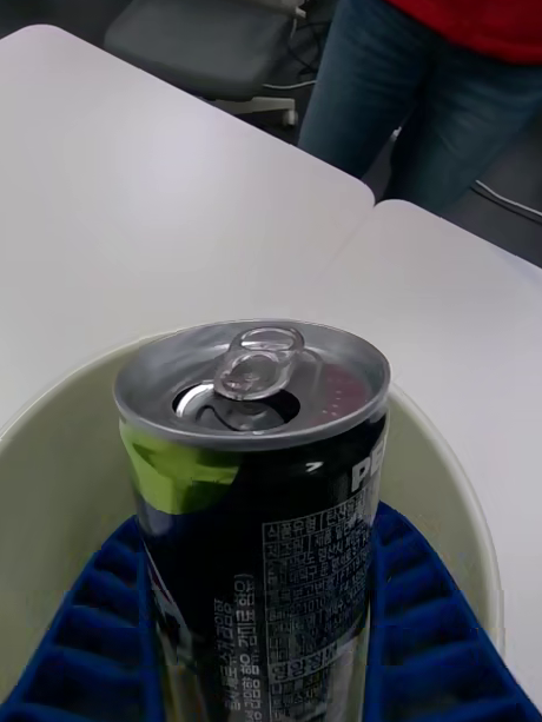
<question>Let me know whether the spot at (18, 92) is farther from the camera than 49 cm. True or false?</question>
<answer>True</answer>
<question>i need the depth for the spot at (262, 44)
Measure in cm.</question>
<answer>Looks like 140.1 cm.</answer>
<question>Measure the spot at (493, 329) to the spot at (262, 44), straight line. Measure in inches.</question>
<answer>Somewhere around 51.8 in.</answer>
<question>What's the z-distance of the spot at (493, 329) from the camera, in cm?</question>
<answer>The spot at (493, 329) sits about 50.3 cm away.</answer>
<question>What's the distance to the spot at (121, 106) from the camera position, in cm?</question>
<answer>Its depth is about 62.3 cm.</answer>
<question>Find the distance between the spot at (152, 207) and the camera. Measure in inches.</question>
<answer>I'd say 21.3 in.</answer>
